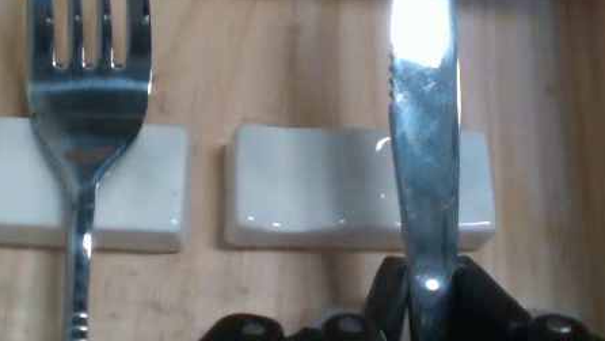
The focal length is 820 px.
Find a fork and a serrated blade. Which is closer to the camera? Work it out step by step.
Fork: at (90, 105), depth: about 21.8 cm
Serrated blade: at (423, 112), depth: about 18.2 cm
Compare the depths: 18.2 < 21.8
Closer: serrated blade
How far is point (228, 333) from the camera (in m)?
0.139
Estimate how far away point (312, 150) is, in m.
0.230
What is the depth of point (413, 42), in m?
0.183
